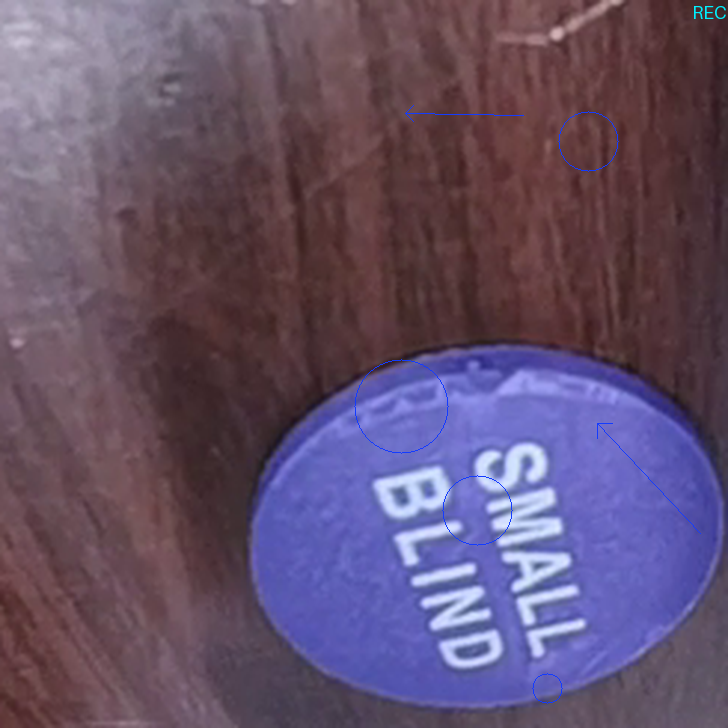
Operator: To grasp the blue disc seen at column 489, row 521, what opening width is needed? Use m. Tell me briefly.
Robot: It measures about 0.046 m.
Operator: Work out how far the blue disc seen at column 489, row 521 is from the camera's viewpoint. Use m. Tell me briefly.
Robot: Somewhere near 0.093 m.
